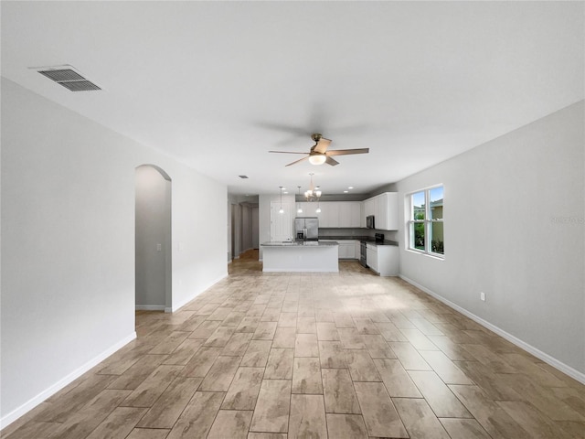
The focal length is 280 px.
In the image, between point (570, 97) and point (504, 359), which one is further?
point (504, 359)

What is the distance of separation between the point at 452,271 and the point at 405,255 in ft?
7.31

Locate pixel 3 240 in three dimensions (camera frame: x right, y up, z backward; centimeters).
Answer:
(-213, -15, -203)

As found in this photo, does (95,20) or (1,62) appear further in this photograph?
(1,62)

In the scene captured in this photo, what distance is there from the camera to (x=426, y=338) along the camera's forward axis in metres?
3.47

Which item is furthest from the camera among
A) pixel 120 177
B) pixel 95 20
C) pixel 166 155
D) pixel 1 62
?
pixel 166 155

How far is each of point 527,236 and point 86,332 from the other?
491 centimetres

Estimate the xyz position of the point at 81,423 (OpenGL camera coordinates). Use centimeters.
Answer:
(-157, -152, -205)

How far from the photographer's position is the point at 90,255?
2.87 metres

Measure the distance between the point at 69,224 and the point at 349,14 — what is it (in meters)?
2.90

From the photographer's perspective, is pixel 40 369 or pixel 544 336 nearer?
pixel 40 369

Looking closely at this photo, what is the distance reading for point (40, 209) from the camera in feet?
7.63

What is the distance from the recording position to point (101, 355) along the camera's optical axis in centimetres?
301

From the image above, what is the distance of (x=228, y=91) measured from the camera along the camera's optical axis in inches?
91.3

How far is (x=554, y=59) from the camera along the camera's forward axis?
190 cm

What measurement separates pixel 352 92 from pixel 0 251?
117 inches

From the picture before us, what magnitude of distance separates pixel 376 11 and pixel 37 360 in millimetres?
3527

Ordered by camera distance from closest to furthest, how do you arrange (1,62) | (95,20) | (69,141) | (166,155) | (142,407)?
(95,20)
(1,62)
(142,407)
(69,141)
(166,155)

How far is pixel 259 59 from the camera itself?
6.16 ft

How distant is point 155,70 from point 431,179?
5.11 meters

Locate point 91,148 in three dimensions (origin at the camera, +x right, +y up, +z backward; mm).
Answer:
(-2119, 748, -2912)

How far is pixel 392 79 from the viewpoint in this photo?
2.14 metres

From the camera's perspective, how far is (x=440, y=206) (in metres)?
5.39
